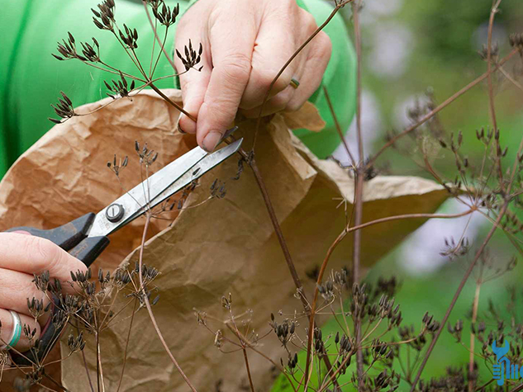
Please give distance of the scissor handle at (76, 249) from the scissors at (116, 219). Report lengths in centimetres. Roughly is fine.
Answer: 3cm
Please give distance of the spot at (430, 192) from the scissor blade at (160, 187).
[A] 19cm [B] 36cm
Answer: A
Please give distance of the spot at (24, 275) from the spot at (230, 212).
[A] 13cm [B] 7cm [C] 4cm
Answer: A
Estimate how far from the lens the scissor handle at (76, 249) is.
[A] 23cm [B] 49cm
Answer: B
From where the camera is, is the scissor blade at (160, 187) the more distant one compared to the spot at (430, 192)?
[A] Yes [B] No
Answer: B
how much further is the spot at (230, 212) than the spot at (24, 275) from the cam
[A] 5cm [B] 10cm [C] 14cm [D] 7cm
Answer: D
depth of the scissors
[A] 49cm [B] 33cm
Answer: A
